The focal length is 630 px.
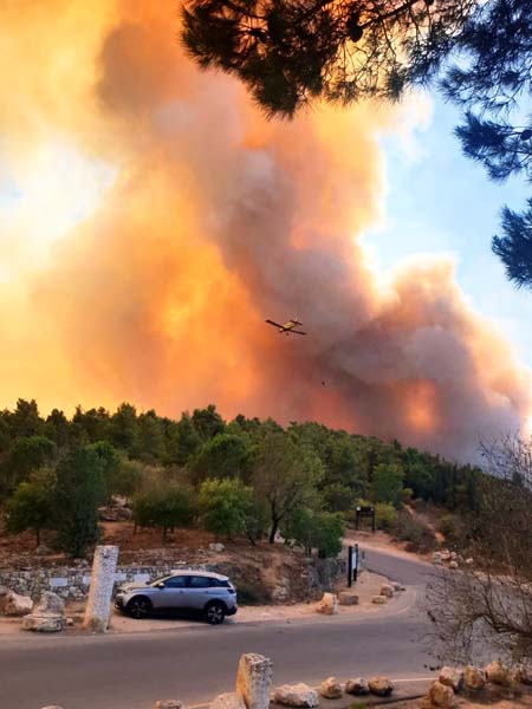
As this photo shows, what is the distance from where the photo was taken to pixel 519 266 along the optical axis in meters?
10.2

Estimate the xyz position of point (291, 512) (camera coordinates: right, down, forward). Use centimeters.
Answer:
(135, 838, 3366)

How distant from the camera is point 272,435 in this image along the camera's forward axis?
122 feet

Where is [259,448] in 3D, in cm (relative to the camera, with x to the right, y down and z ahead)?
(-38, 552, 3722)

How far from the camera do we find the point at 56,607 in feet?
54.5

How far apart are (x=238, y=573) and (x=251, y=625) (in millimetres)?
6993

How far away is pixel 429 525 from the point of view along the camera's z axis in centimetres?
6562

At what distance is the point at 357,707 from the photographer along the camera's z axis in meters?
9.32

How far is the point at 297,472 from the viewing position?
33.8 m

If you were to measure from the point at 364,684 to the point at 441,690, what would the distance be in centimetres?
129

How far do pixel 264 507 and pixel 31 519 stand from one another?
11.6 m

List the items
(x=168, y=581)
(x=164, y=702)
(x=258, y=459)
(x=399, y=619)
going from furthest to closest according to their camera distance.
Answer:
(x=258, y=459) > (x=399, y=619) > (x=168, y=581) > (x=164, y=702)

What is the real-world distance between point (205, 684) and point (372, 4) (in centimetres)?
1152

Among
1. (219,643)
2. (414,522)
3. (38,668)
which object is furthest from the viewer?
(414,522)

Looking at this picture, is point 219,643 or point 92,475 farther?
point 92,475

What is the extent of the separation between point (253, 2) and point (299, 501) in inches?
1106

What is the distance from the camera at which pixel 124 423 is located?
57.6 m

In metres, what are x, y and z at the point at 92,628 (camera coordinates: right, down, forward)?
(-4.19, 6.62, 15.34)

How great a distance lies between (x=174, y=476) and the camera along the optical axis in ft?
121

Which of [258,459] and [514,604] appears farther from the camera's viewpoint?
[258,459]

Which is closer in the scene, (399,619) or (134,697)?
(134,697)

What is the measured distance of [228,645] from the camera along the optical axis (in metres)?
15.1

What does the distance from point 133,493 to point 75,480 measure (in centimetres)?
1282
